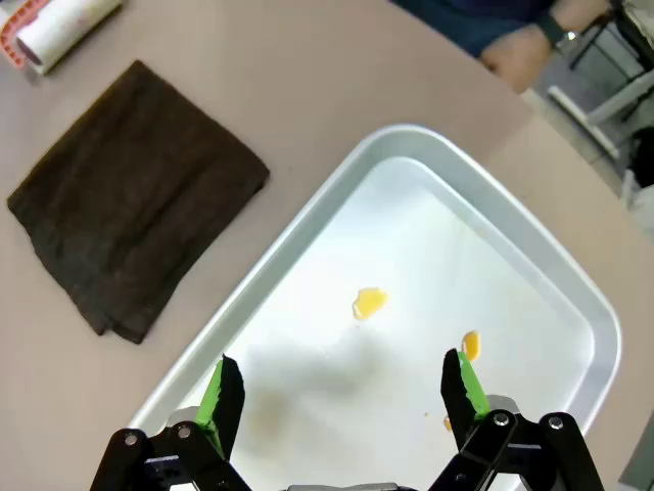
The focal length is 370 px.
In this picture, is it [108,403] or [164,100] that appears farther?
[164,100]

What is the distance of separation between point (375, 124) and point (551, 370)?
25.4 cm

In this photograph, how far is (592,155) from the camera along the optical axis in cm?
111.0

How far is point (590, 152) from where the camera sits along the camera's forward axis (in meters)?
1.111

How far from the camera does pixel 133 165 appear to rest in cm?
24.4

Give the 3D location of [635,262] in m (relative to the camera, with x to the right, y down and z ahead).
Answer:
(0.333, 0.010, 0.302)

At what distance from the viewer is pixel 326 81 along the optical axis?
0.929ft

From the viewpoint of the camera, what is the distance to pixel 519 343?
0.873ft

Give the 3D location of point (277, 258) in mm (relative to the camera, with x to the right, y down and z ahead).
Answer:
(-31, 3, 231)

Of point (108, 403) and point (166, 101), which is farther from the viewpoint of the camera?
point (166, 101)

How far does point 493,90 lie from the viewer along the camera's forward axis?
0.307m

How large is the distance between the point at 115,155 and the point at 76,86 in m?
0.099

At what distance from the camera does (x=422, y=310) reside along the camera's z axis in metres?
0.259

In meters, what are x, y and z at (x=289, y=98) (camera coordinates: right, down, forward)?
(-0.029, -0.122, 0.276)

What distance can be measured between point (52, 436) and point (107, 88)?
0.286 metres

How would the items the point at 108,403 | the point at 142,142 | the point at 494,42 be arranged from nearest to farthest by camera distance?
the point at 108,403, the point at 142,142, the point at 494,42

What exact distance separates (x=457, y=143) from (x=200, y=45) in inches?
9.30

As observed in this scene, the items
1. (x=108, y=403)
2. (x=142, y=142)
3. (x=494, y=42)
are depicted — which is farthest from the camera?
(x=494, y=42)

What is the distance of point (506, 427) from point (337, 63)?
29.3 centimetres

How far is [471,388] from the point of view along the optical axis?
104 millimetres

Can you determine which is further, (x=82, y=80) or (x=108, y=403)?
(x=82, y=80)

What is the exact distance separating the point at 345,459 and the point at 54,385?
0.734 ft

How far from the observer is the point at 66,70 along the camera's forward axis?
25.5cm
